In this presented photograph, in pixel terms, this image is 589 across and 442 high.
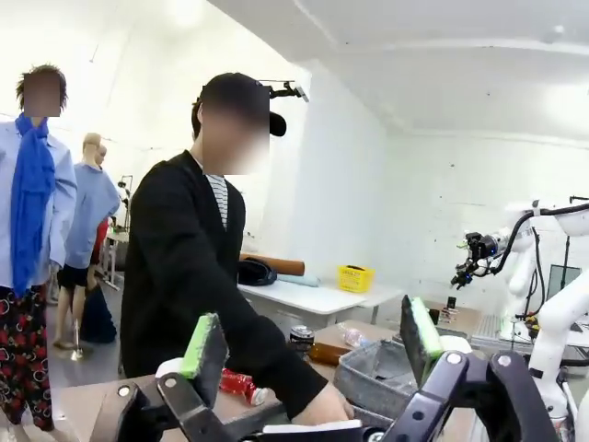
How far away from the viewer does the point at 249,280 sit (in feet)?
6.464

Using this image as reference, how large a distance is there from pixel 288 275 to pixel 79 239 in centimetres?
154.6

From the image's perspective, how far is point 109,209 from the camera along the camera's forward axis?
7.211 ft

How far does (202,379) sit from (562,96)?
288.2 centimetres

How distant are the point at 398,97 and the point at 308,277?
67.26 inches

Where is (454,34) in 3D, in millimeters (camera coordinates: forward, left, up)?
(1685, -995, 1197)

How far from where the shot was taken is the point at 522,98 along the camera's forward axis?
6.876 ft

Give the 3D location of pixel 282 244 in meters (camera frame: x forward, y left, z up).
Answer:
(2.235, 0.087, -0.123)

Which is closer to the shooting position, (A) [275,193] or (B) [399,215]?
(A) [275,193]

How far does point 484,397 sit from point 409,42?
7.567ft

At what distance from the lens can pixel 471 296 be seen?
281.0cm

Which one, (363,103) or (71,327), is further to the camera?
(363,103)

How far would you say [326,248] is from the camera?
2.645 meters

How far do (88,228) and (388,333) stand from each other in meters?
2.104

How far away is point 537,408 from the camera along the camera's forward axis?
65mm

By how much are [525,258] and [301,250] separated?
1497 mm

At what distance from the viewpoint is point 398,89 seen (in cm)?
252.7

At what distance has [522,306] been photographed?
1.614 m

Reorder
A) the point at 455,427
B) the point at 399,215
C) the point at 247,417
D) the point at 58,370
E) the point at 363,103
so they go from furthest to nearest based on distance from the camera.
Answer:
1. the point at 399,215
2. the point at 363,103
3. the point at 58,370
4. the point at 455,427
5. the point at 247,417

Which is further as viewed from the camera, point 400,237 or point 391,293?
point 400,237

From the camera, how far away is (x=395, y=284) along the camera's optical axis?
3.206m

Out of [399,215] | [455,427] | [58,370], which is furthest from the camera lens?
[399,215]

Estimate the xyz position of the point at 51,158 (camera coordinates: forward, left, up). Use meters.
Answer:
(1.004, 0.917, 0.253)
